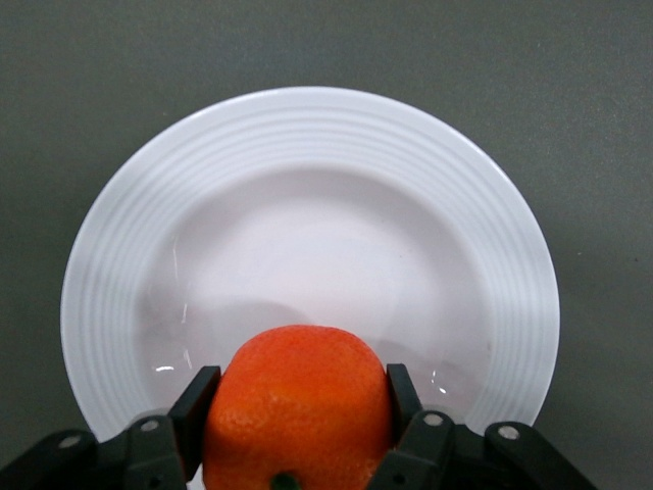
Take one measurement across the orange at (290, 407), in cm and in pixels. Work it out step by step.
Real span ≈ 5.8 cm
Edges: (211, 407), (390, 407)
Apparent span = 390 - 211 = 179 px
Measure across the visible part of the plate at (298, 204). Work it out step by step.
Real span ≈ 20.7 cm
Edges: (67, 265), (549, 256)
Apparent span = sqrt((549 - 67)^2 + (265 - 256)^2) = 482 px
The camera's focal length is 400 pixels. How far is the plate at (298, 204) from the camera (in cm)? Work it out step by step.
Distance from the camera = focal length * real span / apparent span = 400 * 20.7 / 482 = 17.2 cm
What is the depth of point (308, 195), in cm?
17.8
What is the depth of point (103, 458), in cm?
10.5
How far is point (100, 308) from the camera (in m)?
0.170
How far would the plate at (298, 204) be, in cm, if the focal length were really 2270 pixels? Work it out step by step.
Distance from the camera = focal length * real span / apparent span = 2270 * 20.7 / 482 = 97.5 cm
